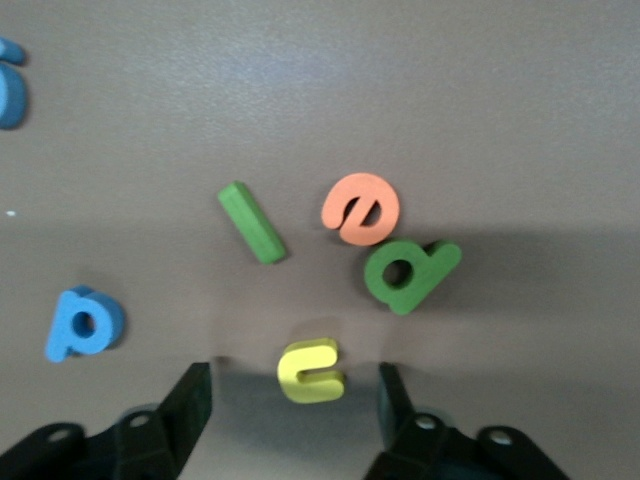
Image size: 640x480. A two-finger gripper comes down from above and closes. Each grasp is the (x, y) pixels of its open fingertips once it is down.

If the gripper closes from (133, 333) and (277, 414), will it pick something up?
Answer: No

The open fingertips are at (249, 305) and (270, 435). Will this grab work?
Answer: No

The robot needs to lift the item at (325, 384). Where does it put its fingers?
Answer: [[241, 320], [387, 411]]

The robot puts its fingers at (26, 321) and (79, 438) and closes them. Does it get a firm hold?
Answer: No

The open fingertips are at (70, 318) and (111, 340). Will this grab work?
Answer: No

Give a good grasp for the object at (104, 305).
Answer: [[40, 307], [143, 351]]

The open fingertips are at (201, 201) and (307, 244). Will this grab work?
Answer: No

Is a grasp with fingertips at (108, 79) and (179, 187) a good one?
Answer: No

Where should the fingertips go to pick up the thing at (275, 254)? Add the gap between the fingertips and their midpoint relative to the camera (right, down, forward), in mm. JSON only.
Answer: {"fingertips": [[221, 245], [290, 199]], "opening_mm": 33, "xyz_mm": [-26, -7, 146]}

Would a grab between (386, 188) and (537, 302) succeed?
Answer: No

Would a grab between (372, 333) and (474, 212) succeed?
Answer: Yes

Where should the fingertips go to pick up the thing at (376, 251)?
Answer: [[325, 297], [445, 184]]

